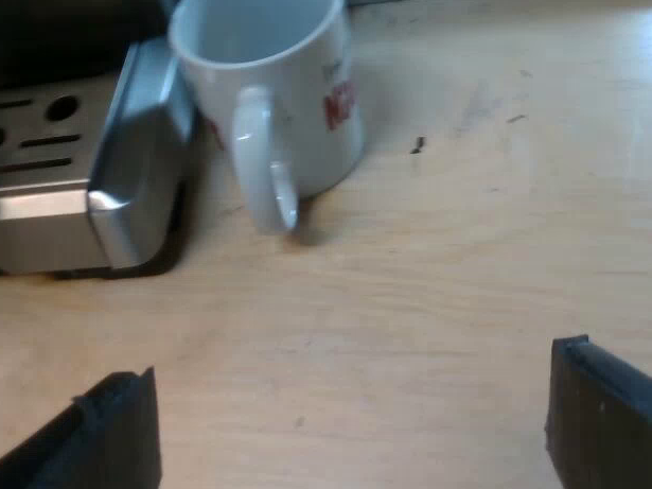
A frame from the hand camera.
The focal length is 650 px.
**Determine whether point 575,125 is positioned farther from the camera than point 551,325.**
yes

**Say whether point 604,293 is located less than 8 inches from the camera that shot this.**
no

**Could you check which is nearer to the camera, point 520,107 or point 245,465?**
point 245,465

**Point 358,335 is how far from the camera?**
12.0 inches

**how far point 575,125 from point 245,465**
9.6 inches

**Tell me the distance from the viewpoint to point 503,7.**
16.4 inches

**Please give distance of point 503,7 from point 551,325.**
8.9 inches

